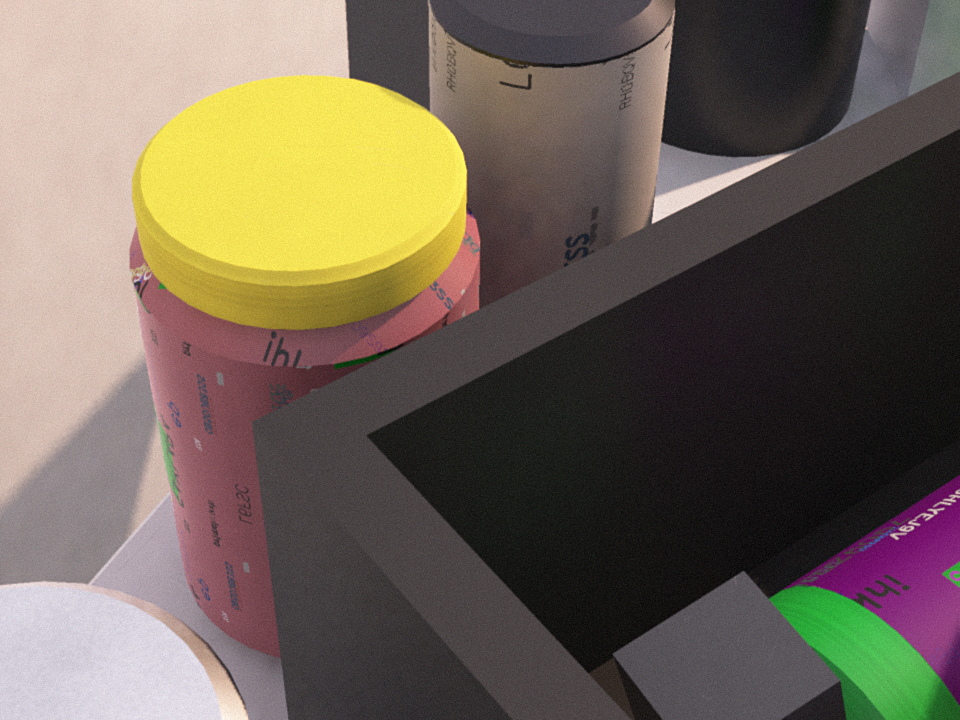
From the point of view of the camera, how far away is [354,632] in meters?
0.288

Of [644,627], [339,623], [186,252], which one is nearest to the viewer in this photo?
[339,623]

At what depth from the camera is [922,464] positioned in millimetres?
438

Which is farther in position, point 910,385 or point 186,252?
point 910,385

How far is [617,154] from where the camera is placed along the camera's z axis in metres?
0.366

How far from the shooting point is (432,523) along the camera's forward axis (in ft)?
0.887

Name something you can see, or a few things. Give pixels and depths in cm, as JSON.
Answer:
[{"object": "jar", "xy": [282, 289], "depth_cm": 31.1}]

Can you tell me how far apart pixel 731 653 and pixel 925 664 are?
4.5 centimetres

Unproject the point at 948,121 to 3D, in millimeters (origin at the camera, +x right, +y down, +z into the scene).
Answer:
(97, -49, 349)

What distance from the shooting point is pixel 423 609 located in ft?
0.847

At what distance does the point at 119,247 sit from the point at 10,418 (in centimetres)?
9.8

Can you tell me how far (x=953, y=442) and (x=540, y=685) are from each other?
0.748ft

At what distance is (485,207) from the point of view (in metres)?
0.376

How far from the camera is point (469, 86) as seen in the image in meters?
0.356

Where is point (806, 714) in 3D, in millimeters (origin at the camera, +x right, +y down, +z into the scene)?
(55, 60, 286)

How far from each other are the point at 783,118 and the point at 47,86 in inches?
13.42

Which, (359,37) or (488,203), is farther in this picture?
(359,37)

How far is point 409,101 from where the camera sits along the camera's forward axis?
348mm
